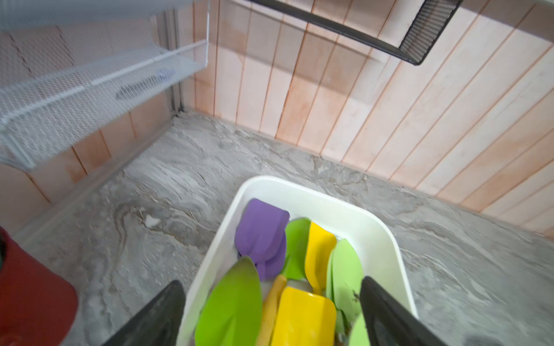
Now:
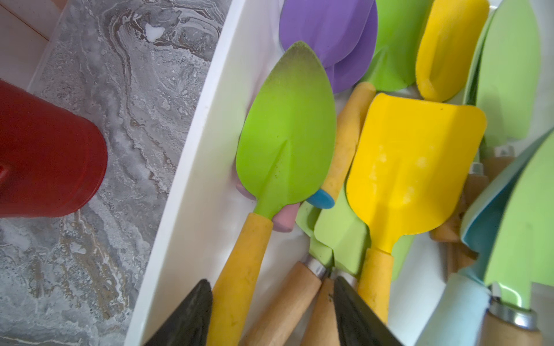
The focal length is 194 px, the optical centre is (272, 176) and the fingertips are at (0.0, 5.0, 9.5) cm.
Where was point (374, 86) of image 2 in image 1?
[286, 277]
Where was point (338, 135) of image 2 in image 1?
[263, 314]
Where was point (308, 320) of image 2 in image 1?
out of view
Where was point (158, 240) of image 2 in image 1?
out of view
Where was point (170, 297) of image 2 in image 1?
out of view
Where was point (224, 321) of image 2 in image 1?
out of view
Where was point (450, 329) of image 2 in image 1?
out of view
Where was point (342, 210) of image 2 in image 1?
out of view
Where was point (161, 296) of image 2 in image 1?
out of view
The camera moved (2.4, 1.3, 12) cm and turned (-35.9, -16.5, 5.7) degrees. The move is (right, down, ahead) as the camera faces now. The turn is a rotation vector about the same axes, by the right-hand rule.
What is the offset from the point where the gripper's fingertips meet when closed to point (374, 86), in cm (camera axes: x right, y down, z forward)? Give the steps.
Same point in image 1: (286, 277)
Lens distortion: small, but non-square pixels can throw off triangulation
Depth ≈ 14.9 cm
Right of the camera ≈ 7.8 cm
Down from the camera ≈ -6.5 cm
From the fingertips = (right, down, depth) - fingertips = (7.8, -6.5, 14.9) - (0.0, 5.0, 9.5) = (7.8, -11.5, 5.4) cm
If I closed now, would that point be between the fingertips? no
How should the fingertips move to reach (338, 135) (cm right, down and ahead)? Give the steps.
Same point in image 1: (263, 314)
Lens distortion: small, but non-square pixels can throw off triangulation
Depth ≈ 12.6 cm
Right of the camera ≈ 4.3 cm
Down from the camera ≈ -2.5 cm
From the fingertips = (right, down, depth) - fingertips = (4.3, -2.5, 12.6) - (0.0, 5.0, 9.5) = (4.3, -7.5, 3.1) cm
If I closed now, would that point be between the fingertips? no
